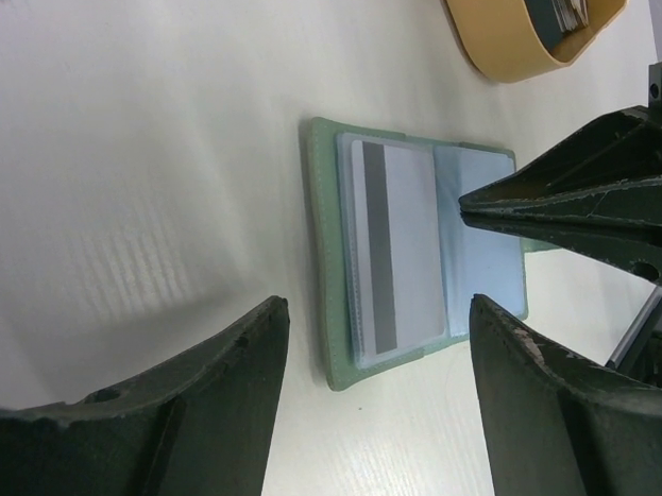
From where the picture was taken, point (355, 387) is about 7.4 in away.
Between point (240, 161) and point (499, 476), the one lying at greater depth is point (240, 161).
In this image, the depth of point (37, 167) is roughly 5.0 in.
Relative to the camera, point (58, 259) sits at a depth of 5.1 in.
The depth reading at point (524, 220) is 7.2 in.
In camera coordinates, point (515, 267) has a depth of 10.3 in.
